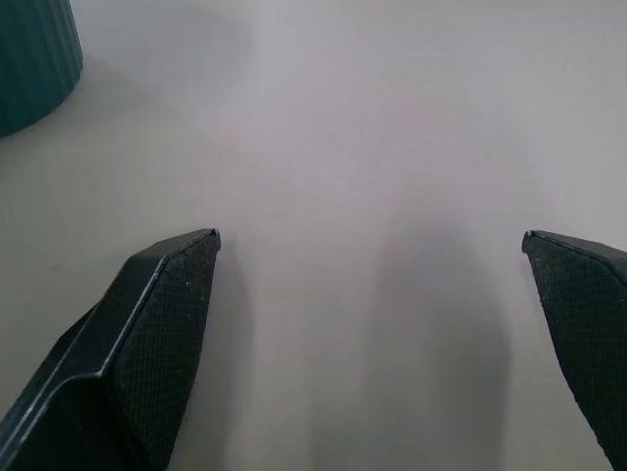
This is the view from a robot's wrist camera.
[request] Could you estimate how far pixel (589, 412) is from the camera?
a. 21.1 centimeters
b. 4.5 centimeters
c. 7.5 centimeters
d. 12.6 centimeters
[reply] c.
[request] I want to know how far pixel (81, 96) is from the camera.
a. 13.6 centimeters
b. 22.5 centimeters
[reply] a.
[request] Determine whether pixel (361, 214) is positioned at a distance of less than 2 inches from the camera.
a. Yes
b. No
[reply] b.
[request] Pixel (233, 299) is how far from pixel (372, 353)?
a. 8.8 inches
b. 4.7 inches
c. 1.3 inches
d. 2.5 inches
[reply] c.
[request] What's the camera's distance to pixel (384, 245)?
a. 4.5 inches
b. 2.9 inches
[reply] a.
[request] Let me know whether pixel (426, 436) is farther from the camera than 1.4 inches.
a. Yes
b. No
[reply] a.
